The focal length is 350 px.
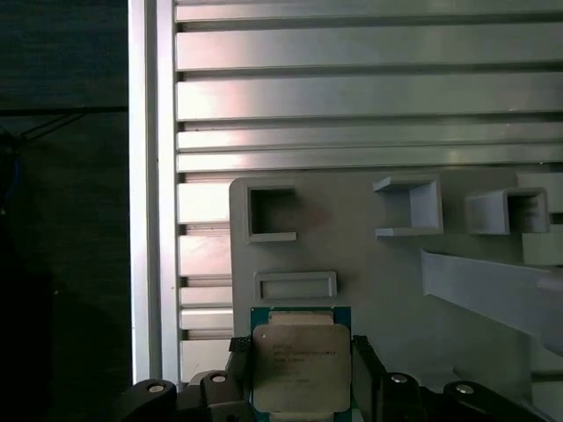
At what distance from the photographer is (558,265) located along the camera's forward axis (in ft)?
0.868

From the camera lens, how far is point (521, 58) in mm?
270

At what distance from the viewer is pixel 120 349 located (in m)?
1.080

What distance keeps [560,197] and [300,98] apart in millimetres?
215

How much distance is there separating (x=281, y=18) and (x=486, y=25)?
16.1 cm

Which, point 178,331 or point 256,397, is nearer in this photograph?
point 256,397

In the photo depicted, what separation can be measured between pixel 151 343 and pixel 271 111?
0.200 meters

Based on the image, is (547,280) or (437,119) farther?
(437,119)

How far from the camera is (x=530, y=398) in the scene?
256 mm

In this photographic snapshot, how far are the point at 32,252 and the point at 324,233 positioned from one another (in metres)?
1.181

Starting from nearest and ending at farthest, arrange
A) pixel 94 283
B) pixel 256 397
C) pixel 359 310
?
pixel 256 397 → pixel 359 310 → pixel 94 283

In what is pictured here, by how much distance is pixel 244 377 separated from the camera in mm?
126

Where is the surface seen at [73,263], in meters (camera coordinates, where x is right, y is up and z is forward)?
(-0.654, -0.155, 1.098)

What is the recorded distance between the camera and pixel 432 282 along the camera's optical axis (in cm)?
24.8

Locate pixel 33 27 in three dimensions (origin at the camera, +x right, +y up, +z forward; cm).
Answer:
(-82.2, 62.6, 115.5)

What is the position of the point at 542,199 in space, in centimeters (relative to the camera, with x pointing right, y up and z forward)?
(16.8, 1.0, 22.1)

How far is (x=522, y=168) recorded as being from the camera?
0.880 ft

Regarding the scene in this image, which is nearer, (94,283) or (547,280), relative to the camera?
(547,280)

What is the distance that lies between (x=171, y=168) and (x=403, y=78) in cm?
19.3

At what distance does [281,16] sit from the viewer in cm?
27.4

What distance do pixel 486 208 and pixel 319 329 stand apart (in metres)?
0.159

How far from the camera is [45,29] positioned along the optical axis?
3.786 ft

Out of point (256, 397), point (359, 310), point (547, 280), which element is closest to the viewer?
point (547, 280)
